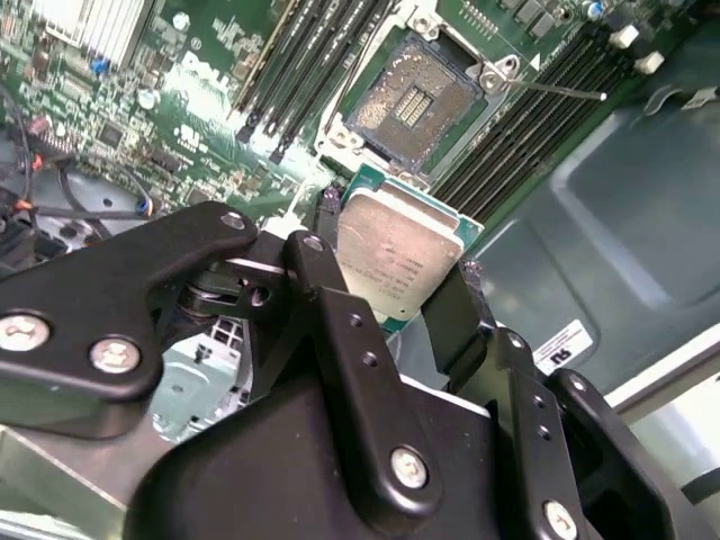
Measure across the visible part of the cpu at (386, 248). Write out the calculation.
Real size ≈ 4.2 cm
Endpoints: (337, 219), (441, 282)
Apparent size = sqrt((441 - 337)^2 + (282 - 219)^2) = 122 px
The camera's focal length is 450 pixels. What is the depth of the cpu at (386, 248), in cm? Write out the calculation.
Distance from the camera = focal length * real size / apparent size = 450 * 4.2 / 122 = 15.5 cm
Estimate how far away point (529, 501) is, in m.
0.069
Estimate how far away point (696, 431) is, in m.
0.332
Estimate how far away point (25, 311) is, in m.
0.060
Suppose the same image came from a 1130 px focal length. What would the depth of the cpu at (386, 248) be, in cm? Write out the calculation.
Distance from the camera = focal length * real size / apparent size = 1130 * 4.2 / 122 = 38.9 cm
